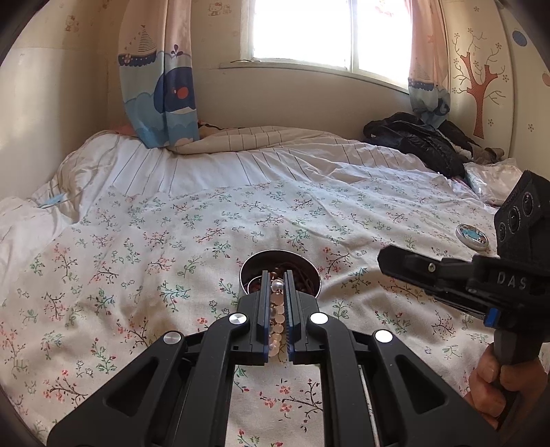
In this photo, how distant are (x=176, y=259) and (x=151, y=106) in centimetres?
74.3

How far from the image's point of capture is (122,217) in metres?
0.435

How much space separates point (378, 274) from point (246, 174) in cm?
50.2

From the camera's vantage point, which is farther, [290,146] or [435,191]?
[290,146]

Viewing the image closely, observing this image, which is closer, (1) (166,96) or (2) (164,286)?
(2) (164,286)

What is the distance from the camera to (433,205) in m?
0.490

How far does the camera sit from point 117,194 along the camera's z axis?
481 mm

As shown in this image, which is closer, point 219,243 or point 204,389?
point 204,389

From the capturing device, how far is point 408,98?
102.1cm

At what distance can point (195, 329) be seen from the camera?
20.1 centimetres

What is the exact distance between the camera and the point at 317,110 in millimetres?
1018

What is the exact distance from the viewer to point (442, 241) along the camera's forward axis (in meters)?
0.326

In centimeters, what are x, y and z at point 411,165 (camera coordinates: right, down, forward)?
(58.7, -24.6, 73.2)

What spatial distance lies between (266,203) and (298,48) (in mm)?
1149

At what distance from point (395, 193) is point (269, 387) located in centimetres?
57.8

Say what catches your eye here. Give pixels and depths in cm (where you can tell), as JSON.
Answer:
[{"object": "pale bead bracelet", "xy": [277, 309]}, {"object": "floral quilt", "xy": [138, 261], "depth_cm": 31.2}]

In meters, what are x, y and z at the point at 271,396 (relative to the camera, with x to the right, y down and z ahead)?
(-0.001, 0.165, 0.153)

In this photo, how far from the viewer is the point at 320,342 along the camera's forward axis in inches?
2.76
